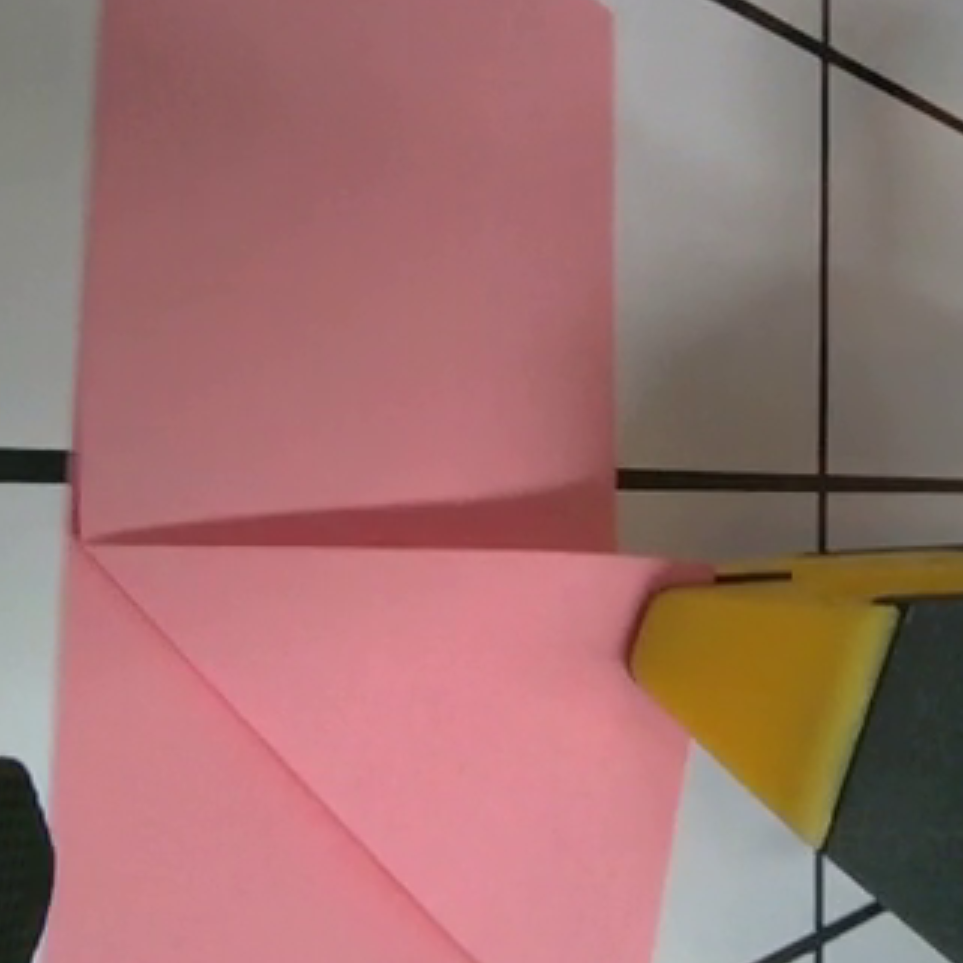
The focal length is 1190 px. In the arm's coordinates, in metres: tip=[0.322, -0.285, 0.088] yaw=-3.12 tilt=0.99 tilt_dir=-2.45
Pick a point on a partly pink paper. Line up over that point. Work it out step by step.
Partly pink paper: at (349, 310)
Going straight down, the gripper lands at: (116, 702)
Gap right in the image ~ 0.033 m
Gap up in the image ~ 0.051 m
Image right, in the arm's axes = (cos(yaw), sin(yaw)) = (cos(-3.12), sin(-3.12)) = (-1.000, -0.022)
Image up, in the arm's axes = (-sin(yaw), cos(yaw)) = (0.022, -1.000)
Move = gap right * image right + gap up * image up = 0.033 * (-1.000, -0.022) + 0.051 * (0.022, -1.000) = (-0.032, -0.052) m
New position = tip + move = (0.322, -0.285) + (-0.032, -0.052) = (0.290, -0.337) m
Length of the move = sqrt((-0.032)**2 + (-0.052)**2) = 0.061 m
Lined up before moving (within 0.02 m)? 0.061 >= 0.02, so no
